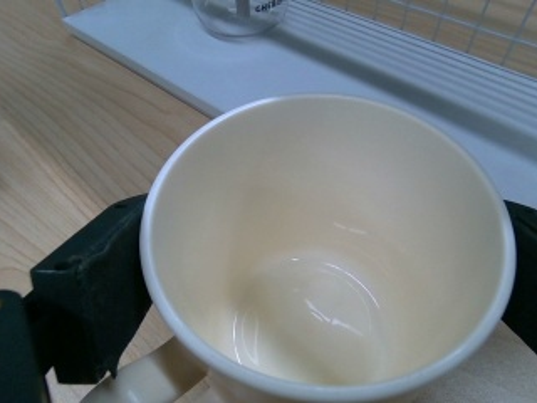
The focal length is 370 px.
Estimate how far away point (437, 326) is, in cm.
9.3
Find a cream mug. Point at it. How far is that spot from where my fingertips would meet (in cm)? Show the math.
Where the fingertips would meet: at (314, 229), depth ≈ 11.2 cm
Cream mug: at (326, 252), depth ≈ 14.2 cm
Ahead = object depth - fingertip depth = 14.2 - 11.2 = 3.0 cm
Right of the fingertips ≈ 0.7 cm
Down from the fingertips ≈ 1.1 cm
Straight-line distance = √(ahead² + right² + down²) = √(3.0² + 0.7² + 1.1²) = 3.3 cm
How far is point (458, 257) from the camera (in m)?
0.092
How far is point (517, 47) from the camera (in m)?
0.286
